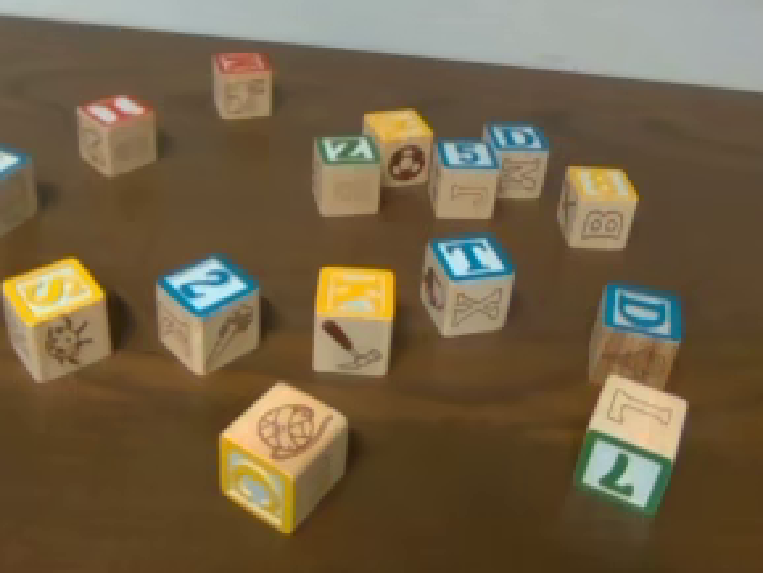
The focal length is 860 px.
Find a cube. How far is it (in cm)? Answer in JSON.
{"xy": [286, 439], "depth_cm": 27.1}
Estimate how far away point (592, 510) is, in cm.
29.6
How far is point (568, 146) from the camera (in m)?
0.527
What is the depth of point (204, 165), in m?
0.465
